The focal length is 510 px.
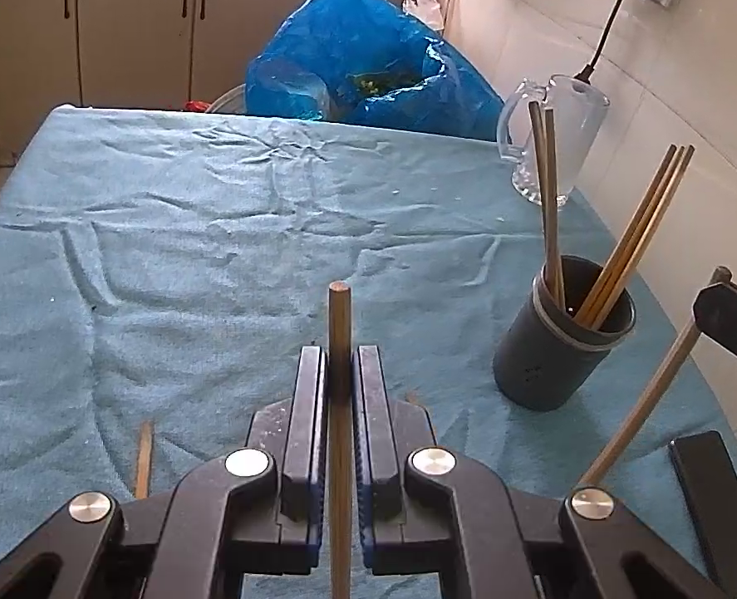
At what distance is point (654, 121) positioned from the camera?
634 mm

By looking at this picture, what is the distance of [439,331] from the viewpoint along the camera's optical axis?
42.8cm

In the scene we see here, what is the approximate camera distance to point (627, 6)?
2.084 feet

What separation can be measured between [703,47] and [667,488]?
1.817ft

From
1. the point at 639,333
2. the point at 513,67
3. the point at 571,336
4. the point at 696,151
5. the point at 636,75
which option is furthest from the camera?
the point at 513,67

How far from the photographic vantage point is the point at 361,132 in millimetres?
635

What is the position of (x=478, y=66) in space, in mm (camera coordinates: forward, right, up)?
(1133, 276, 561)

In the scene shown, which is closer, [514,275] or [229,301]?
[229,301]

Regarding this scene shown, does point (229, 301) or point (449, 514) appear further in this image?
point (229, 301)

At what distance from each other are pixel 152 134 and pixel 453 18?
1030 millimetres

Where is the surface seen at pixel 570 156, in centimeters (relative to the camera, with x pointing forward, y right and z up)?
(57.2, 24.9, 16.8)

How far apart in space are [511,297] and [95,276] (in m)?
0.37

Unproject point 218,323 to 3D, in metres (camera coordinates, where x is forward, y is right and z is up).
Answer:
(0.380, -0.115, -0.020)

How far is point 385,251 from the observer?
19.01 inches

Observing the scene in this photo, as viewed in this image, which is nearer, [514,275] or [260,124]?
[514,275]

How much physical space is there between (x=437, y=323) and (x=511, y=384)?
0.278 ft

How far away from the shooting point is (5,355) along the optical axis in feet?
0.99

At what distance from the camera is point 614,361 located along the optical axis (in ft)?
1.47

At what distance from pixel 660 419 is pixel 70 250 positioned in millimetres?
546

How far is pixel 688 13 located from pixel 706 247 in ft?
1.07

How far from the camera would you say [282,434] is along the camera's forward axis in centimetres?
9.3

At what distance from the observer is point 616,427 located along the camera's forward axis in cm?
39.3

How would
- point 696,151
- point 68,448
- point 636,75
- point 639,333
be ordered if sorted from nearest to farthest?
point 68,448 → point 639,333 → point 696,151 → point 636,75
